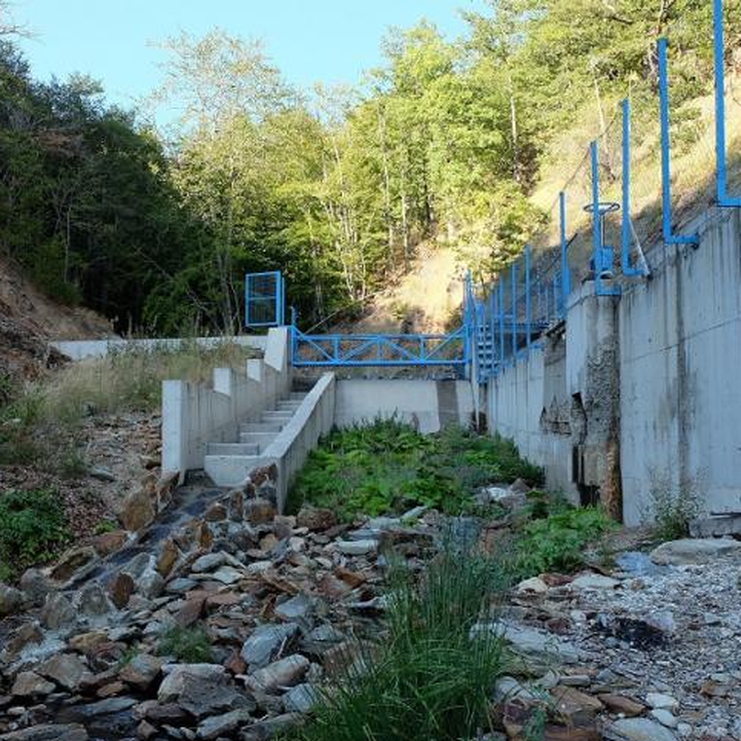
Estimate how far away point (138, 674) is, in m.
5.008
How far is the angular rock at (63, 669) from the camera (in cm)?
517.6
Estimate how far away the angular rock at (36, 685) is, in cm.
505.1
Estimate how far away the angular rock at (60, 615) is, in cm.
612.5
